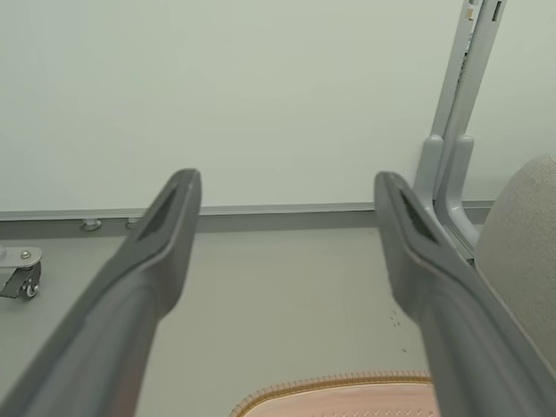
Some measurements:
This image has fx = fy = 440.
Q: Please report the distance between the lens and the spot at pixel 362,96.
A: 77.8 cm
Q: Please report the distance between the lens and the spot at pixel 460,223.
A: 87.9 cm
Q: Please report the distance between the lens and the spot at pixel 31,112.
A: 69.4 cm
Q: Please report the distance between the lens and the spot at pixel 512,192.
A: 64.2 cm
